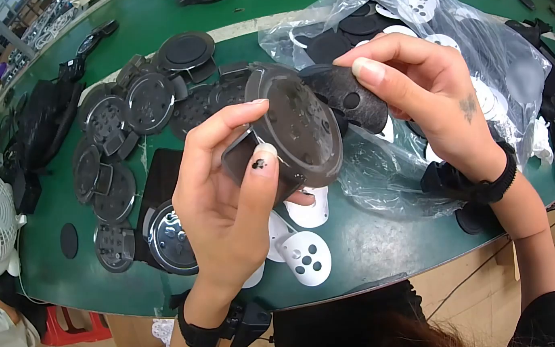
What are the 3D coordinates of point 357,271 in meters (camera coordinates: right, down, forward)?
(0.089, 0.111, 0.254)

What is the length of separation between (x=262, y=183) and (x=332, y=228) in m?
0.174

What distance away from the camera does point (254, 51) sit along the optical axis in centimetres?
34.8

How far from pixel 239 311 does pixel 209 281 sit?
0.345ft

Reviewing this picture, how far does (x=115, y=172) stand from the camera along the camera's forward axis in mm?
316

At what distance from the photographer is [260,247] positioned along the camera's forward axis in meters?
0.129

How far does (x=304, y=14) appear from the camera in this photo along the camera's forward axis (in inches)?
13.89

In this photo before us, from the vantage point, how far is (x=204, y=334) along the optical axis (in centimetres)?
19.3

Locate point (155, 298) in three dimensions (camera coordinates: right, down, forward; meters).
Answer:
(-0.166, 0.164, 0.271)

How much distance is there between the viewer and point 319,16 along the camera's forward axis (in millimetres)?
342

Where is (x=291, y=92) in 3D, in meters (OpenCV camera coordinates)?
(0.009, -0.055, 0.161)

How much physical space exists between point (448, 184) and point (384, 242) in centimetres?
10.1

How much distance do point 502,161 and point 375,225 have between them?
160mm

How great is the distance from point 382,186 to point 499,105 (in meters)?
0.220

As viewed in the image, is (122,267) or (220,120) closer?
(220,120)

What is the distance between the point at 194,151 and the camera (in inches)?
4.92

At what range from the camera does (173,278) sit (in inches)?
10.87

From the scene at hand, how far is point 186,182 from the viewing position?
0.422 ft

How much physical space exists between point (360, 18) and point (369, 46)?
285mm
